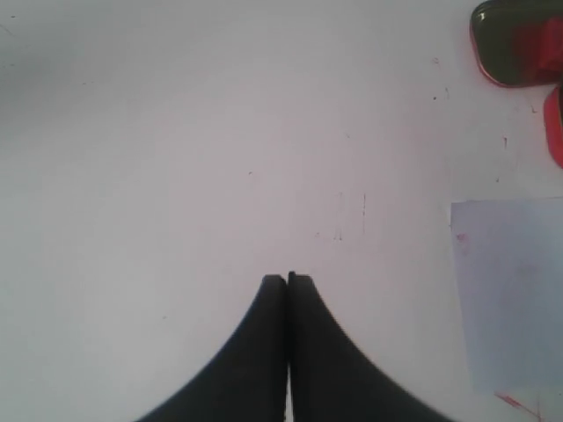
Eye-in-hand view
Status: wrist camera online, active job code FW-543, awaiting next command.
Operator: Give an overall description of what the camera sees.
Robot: The view looks down on a mostly bare, pale surface with small marks and scratches. A flat greyish square lies at the right edge, and red and dark green items are partly visible in the top right corner. A dark, pointed shape, probably part of the gripper, rises from the bottom.
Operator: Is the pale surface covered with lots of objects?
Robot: No, most of the surface is empty.
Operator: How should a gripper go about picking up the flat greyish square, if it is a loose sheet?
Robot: Lift it gently by an edge.
Operator: distance from camera to the point near <509, 291>? Tell me briefly.
Robot: Depth: 334 millimeters.
Operator: distance camera pixel <449, 45>
Tell me briefly.
Robot: Depth: 390 millimeters.
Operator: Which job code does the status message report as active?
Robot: The active job code is FW-543.
Operator: Quick one: depth of pixel <413, 155>? Tell me briefly.
Robot: Close to 365 millimeters.
